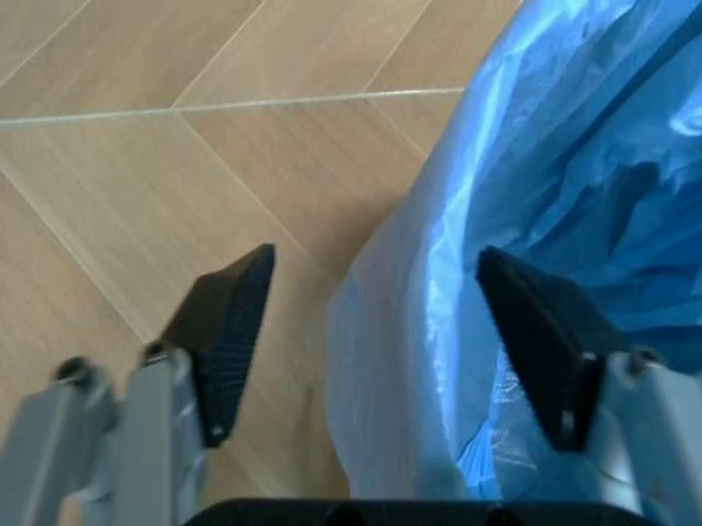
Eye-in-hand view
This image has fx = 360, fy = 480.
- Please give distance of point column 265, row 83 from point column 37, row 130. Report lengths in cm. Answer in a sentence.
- Measured in 3D, the distance from point column 265, row 83 to point column 37, row 130 is 22.0 centimetres.
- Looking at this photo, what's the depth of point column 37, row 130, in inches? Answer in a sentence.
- Point column 37, row 130 is at a depth of 13.3 inches.
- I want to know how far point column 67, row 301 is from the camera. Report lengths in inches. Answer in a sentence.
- The z-distance from the camera to point column 67, row 301 is 12.0 inches.
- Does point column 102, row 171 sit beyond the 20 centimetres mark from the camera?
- yep
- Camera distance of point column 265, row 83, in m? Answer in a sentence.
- Point column 265, row 83 has a depth from the camera of 0.365 metres.
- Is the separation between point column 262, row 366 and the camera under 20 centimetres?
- nope
